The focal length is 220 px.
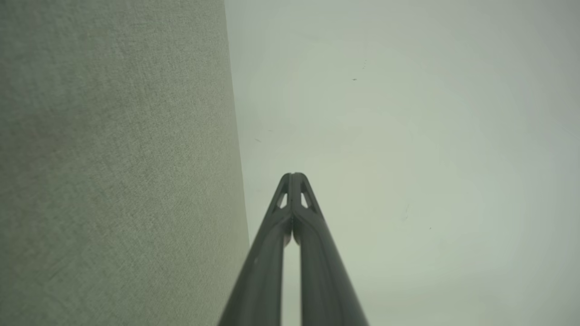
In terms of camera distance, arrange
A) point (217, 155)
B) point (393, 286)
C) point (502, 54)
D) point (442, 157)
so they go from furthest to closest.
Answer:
point (393, 286)
point (442, 157)
point (502, 54)
point (217, 155)

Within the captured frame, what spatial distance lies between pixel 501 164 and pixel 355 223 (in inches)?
15.92

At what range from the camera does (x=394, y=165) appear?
57.1cm

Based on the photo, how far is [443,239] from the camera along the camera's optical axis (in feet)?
2.145

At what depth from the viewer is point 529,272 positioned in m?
0.677

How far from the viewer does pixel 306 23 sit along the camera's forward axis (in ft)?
1.525

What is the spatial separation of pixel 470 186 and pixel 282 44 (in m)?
0.605

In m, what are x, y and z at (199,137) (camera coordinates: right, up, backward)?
(-0.078, 0.017, -0.194)

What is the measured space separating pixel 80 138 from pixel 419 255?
837mm

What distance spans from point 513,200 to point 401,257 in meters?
0.348

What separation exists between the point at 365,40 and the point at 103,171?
50.8 centimetres

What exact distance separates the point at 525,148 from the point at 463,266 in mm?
417

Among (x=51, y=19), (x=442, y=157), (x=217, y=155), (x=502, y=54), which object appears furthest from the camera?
(x=442, y=157)

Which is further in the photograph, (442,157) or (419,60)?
(442,157)

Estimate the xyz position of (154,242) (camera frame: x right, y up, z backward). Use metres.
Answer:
(-0.094, -0.061, -0.153)

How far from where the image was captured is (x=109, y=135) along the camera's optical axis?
0.112 m

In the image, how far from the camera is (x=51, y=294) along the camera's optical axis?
92 mm

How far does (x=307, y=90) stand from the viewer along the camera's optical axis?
519 mm

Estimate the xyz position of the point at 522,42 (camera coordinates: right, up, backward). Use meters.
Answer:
(0.490, 0.239, -0.428)

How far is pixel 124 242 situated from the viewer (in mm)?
129

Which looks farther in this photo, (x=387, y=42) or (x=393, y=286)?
(x=393, y=286)

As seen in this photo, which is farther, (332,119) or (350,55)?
(332,119)

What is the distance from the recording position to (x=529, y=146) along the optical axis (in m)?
0.512
